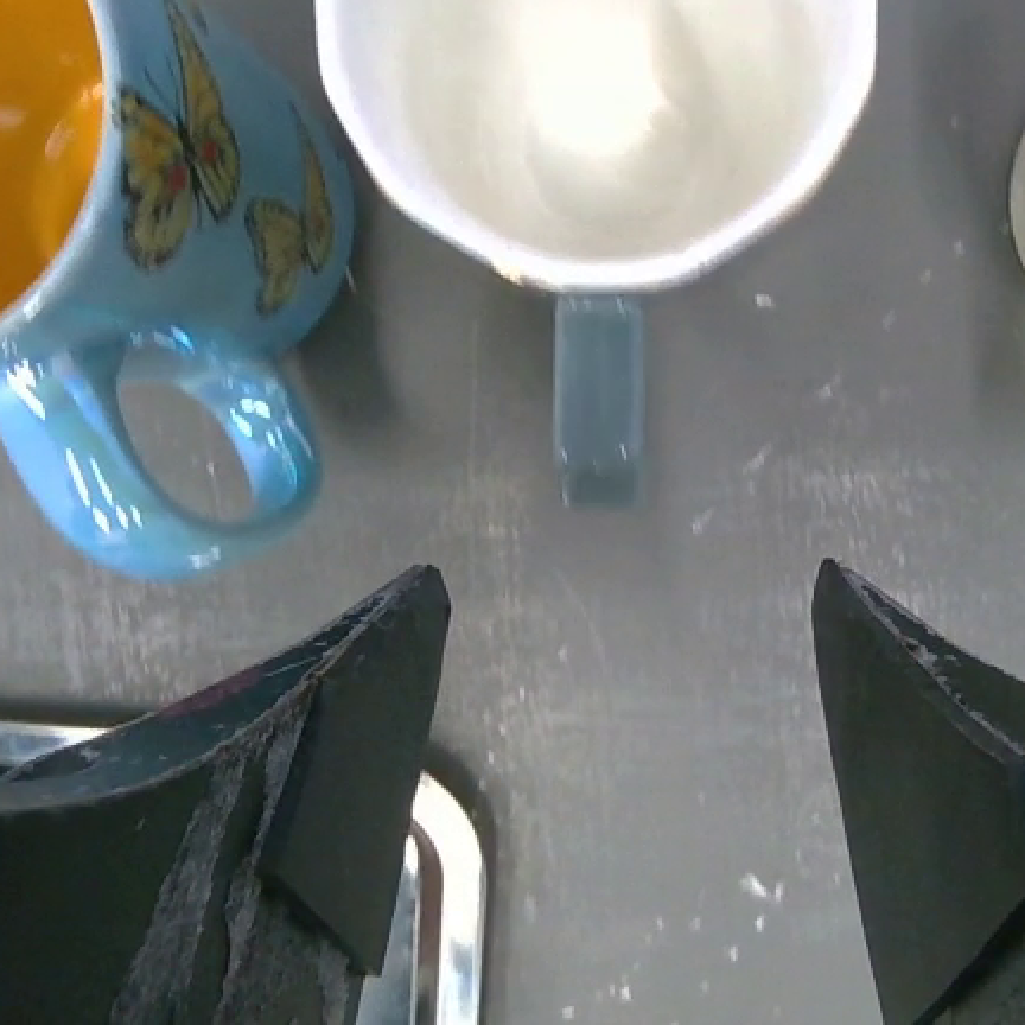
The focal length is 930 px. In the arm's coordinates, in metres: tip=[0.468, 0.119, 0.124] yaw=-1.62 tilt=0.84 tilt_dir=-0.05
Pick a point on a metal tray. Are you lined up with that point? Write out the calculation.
Metal tray: pixel (428, 983)
Spot straight below the gripper: (634, 527)
Error right in the image ≈ -0.058 m
Error up in the image ≈ -0.128 m
Image right, in the arm's axes = (cos(yaw), sin(yaw)) = (cos(-1.62), sin(-1.62)) = (-0.049, -0.999)
Image up, in the arm's axes = (-sin(yaw), cos(yaw)) = (0.999, -0.049)
Move = error right × image right + error up × image up = -0.058 × (-0.049, -0.999) + (-0.128) × (0.999, -0.049) = (-0.125, 0.064) m
Goal = tip + move = (0.468, 0.119) + (-0.125, 0.064) = (0.343, 0.183) m
Length of the move = √((-0.125)² + 0.064²) = 0.140 m
Lined up (within 0.02 m)? 0.140 ≥ 0.02, so no
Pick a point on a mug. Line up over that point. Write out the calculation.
Mug: pixel (122, 205)
Spot straight below the gripper: (634, 527)
Error right in the image ≈ -0.074 m
Error up in the image ≈ 0.058 m
Image right, in the arm's axes = (cos(yaw), sin(yaw)) = (cos(-1.62), sin(-1.62)) = (-0.049, -0.999)
Image up, in the arm's axes = (-sin(yaw), cos(yaw)) = (0.999, -0.049)
Move = error right × image right + error up × image up = -0.074 × (-0.049, -0.999) + 0.058 × (0.999, -0.049) = (0.062, 0.071) m
Goal = tip + move = (0.468, 0.119) + (0.062, 0.071) = (0.530, 0.190) m
Length of the move = √(0.062² + 0.071²) = 0.094 m
Lined up before moving (within 0.02 m)? 0.094 ≥ 0.02, so no
